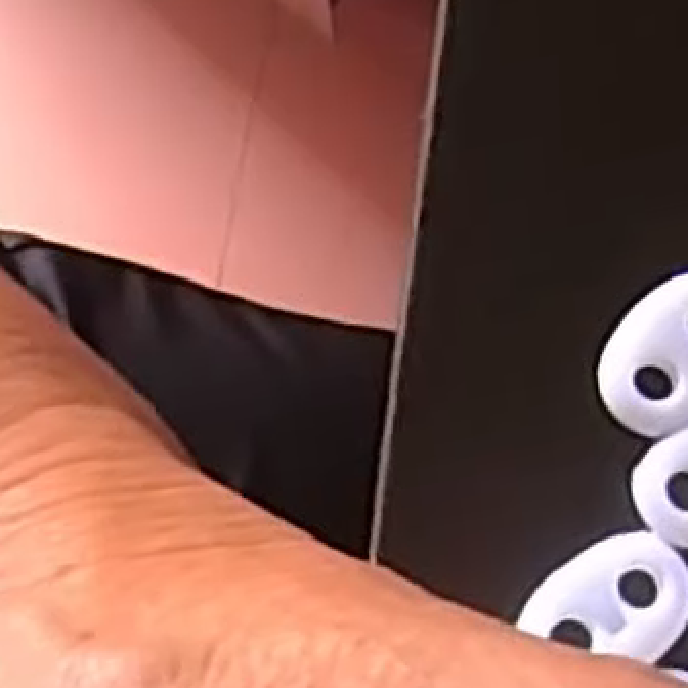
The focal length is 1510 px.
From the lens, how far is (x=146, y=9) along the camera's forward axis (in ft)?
3.593

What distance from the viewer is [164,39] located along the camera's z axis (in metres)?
1.096

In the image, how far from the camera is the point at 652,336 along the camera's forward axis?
0.185 m

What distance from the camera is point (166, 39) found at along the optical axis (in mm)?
1095

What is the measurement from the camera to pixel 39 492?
147 mm

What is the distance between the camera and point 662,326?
18.5 cm

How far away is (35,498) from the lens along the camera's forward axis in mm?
146
